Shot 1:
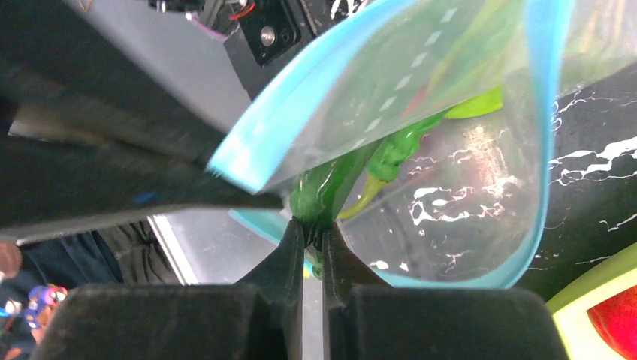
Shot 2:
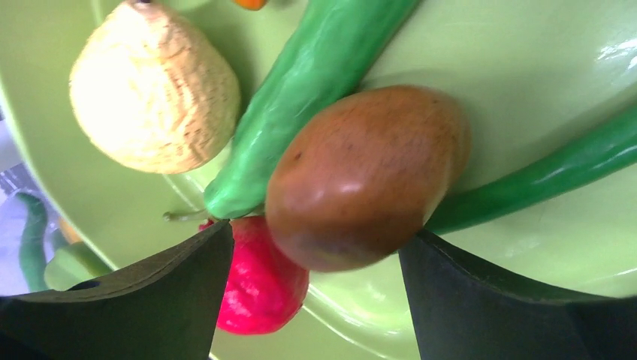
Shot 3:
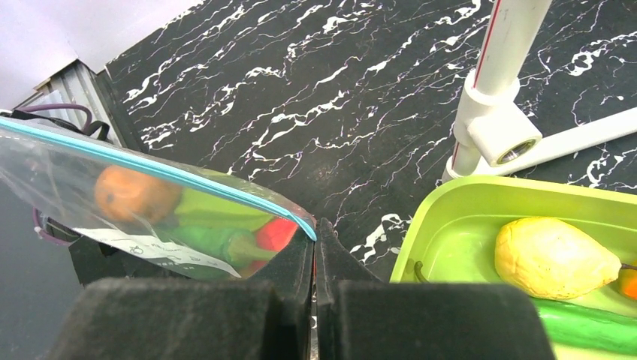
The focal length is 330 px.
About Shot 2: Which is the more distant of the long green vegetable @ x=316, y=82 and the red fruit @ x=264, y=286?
the red fruit
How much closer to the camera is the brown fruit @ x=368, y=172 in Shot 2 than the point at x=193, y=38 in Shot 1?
0.347 m
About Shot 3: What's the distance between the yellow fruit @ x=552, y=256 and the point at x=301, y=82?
0.377 m
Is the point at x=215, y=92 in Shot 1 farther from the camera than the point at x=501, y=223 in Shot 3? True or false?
true
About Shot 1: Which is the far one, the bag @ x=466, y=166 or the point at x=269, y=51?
the point at x=269, y=51
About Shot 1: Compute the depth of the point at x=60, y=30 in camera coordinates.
0.049 m
